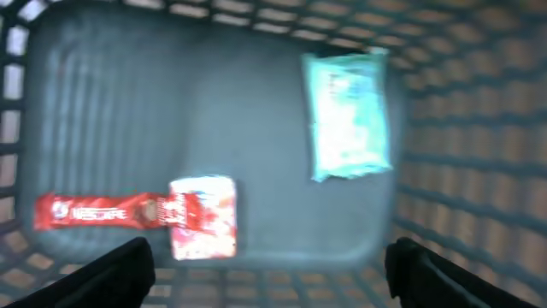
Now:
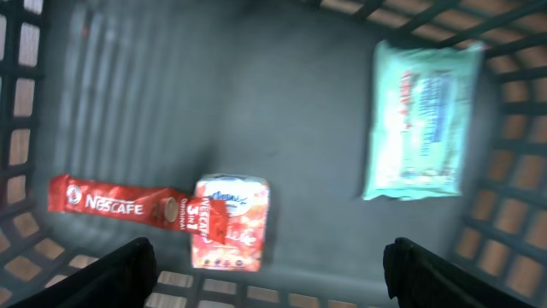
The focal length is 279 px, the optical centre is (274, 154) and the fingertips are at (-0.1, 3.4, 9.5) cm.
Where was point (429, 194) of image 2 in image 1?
[366, 170]
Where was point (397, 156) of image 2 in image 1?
[335, 141]
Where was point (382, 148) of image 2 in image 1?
[322, 136]
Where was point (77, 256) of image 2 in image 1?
[65, 265]
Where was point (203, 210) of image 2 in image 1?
[179, 205]
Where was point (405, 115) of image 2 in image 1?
[335, 108]
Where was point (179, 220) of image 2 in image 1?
[159, 217]
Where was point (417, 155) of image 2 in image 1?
[351, 138]
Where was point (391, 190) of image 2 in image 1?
[335, 170]
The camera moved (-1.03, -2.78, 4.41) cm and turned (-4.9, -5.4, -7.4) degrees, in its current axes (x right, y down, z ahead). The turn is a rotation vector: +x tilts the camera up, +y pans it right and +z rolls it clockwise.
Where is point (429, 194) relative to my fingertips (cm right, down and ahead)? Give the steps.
Match in image 1: (366, 170)
Lens distortion: small
With the camera's turn undone = (366, 170) rotated by (4.9, 5.4, 7.4) degrees = (394, 160)
Shift in x = 394 − 429 = -35 px
Pixels from centre = 394 − 274 = 120 px
Depth = (focal length × move right − pixels from centre × move ahead) / shift = (279 × (-1.03) − 120 × 4.41) / (-35) = (-287.37 − 529.2) / (-35) = -816.57 / (-35) = 23.3 cm
Right of the camera ≈ 13.1 cm
Down from the camera ≈ 3.4 cm
Offset = (right, down, depth) − fingertips = (13.1, 3.4, 23.3) − (-0.1, 3.4, 9.5) = (13.2, 0.0, 13.8) cm
If I closed now, would that point be between the fingertips? no
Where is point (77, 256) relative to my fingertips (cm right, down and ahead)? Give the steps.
Match in image 1: (65, 265)
Lens distortion: small
With the camera's turn undone = (65, 265) rotated by (4.9, 5.4, 7.4) degrees = (98, 209)
Shift in y = 209 − 256 = -47 px
Pixels from centre = 209 − 154 = 55 px
Depth = (focal length × move down − pixels from centre × move ahead) / shift = (279 × (-2.78) − 55 × 4.41) / (-47) = (-775.62 − 242.55) / (-47) = -1018.17 / (-47) = 21.7 cm
Right of the camera ≈ -15.6 cm
Down from the camera ≈ 8.0 cm
Offset = (right, down, depth) − fingertips = (-15.6, 8.0, 21.7) − (-0.1, 3.4, 9.5) = (-15.5, 4.6, 12.2) cm
If I closed now, would that point be between the fingertips? no
